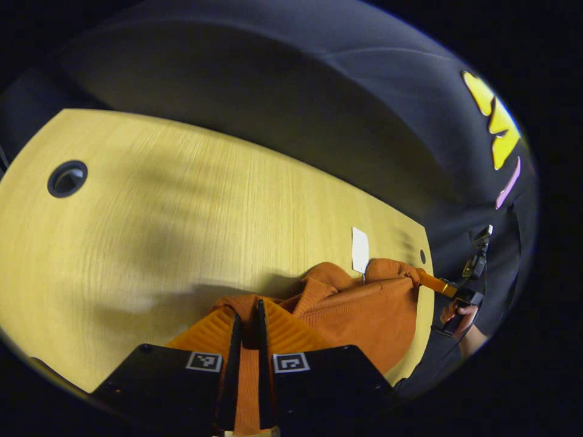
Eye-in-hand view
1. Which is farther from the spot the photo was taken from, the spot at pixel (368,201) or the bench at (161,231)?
The spot at pixel (368,201) lies farther out.
